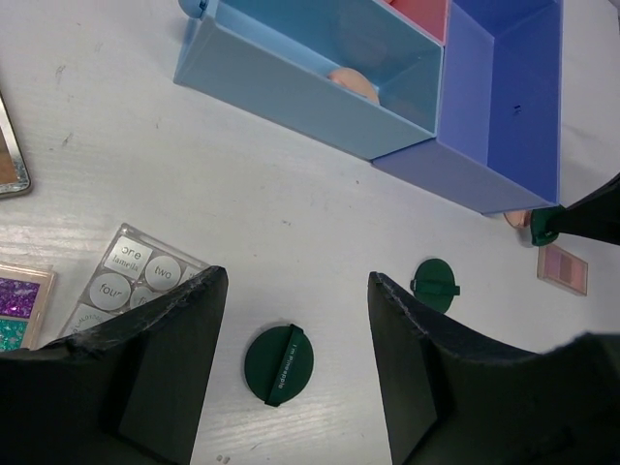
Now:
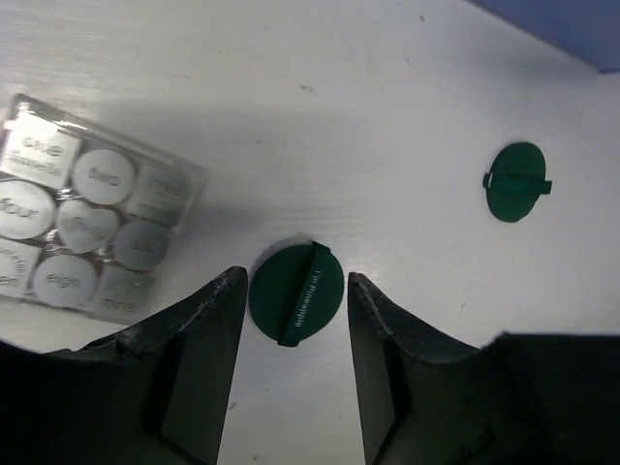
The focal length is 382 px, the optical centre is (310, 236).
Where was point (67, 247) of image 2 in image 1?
hidden
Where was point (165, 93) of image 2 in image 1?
[201, 224]
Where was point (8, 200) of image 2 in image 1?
[105, 284]
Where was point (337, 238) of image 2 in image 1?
[308, 324]
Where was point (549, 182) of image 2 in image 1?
[458, 287]
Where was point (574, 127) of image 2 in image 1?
[471, 249]
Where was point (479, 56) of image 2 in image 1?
[396, 204]
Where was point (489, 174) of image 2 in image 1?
[414, 281]
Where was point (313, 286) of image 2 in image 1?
[291, 356]
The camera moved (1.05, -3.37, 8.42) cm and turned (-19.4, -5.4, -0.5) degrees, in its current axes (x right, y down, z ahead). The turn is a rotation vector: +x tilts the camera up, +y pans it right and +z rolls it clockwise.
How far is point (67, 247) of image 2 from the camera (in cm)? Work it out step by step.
Same point in image 1: hidden, so can't triangulate
Depth ≈ 13.6 cm
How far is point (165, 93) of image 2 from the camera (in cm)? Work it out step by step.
Same point in image 1: (201, 224)
Lens distortion: small
Corrected for the turn = (201, 224) rotated by (19.4, 5.4, 0.5) degrees = (234, 89)
Parallax in x = 234 - 165 = 69 px
Pixels from centre = 234 - 310 = -76 px
Depth = (focal length * move right - pixels from centre * move ahead) / parallax = (382 * 1.05 - (-76) * 8.42) / 69 = (401.1 - (-639.92)) / 69 = 1041.02 / 69 = 15.1 cm
